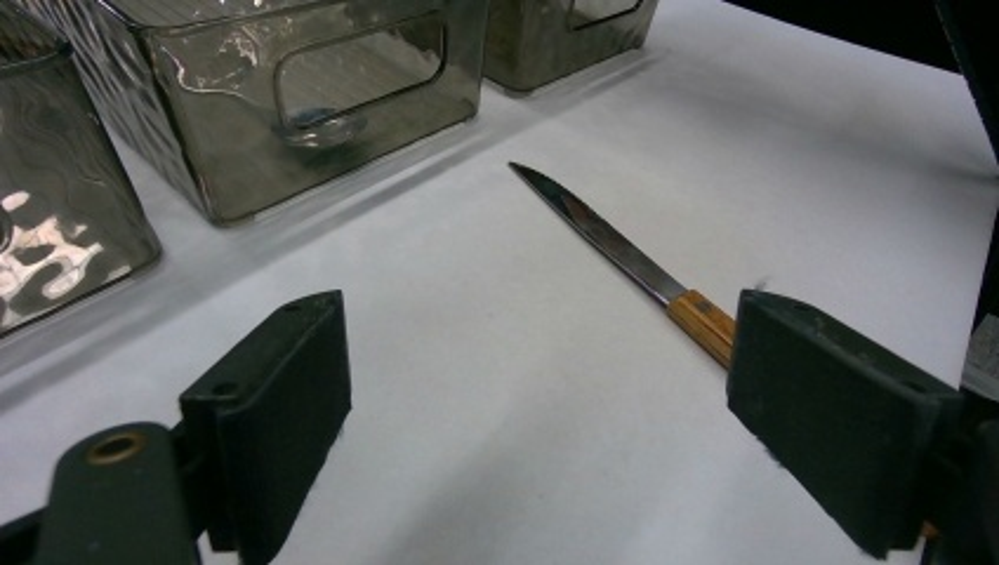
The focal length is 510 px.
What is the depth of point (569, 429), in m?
0.156
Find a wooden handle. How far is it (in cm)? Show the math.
Location: (698, 316)
Edges: (696, 338), (722, 311)
Size in pixels = sqrt((722 - 696)^2 + (338 - 311)^2) = 37 px
Actual size: about 1.4 cm
Distance from the camera = focal length * actual size / size in pixels = 510 * 1.4 / 37 = 19.3 cm
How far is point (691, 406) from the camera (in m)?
0.167
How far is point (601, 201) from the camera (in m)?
0.238
